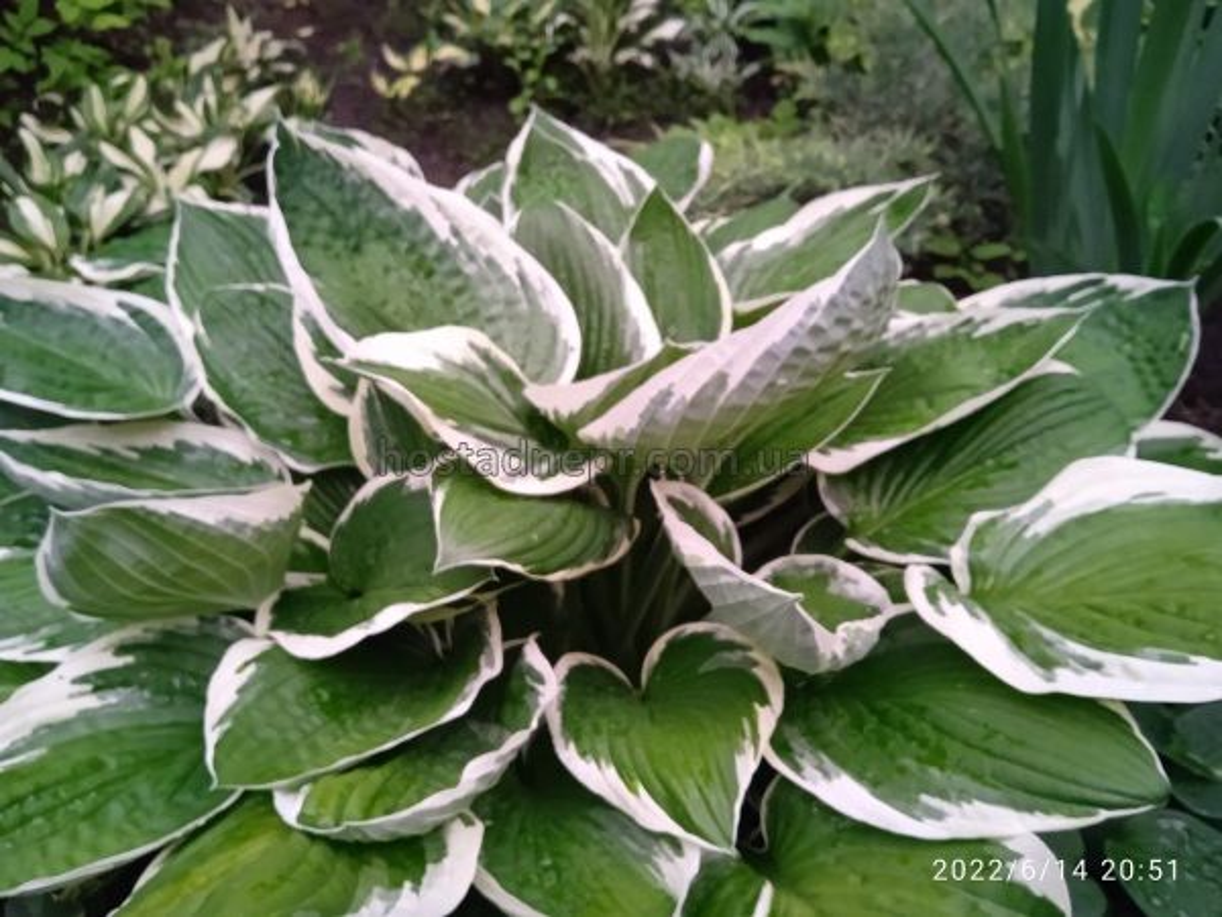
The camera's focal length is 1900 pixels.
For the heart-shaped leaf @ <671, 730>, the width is 0.124 meters.
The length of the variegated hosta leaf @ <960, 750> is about 0.211 meters.
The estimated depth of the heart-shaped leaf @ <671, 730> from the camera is 1.050 meters.
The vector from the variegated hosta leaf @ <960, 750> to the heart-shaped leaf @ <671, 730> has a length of 0.158 meters.
